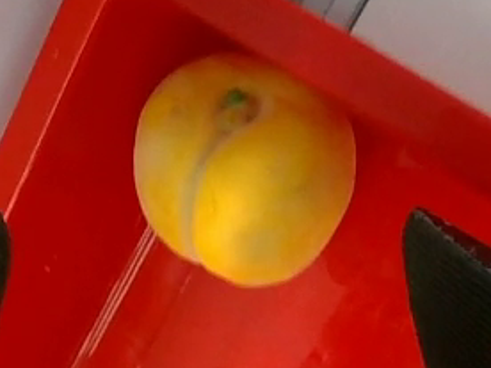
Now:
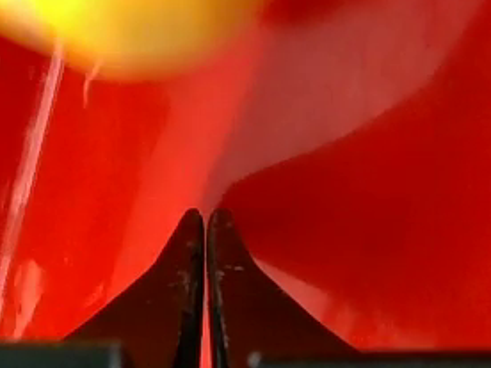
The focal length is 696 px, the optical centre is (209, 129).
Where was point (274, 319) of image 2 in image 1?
on the gripper
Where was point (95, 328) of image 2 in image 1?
on the gripper
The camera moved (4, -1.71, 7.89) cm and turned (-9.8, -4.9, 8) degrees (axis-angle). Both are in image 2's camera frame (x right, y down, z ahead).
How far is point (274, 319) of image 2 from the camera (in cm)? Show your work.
In image 1: it moves with the camera, so can't triangulate
Depth by eye ≈ 8.8 cm
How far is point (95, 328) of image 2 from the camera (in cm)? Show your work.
In image 1: it moves with the camera, so can't triangulate
Depth by eye ≈ 8.7 cm
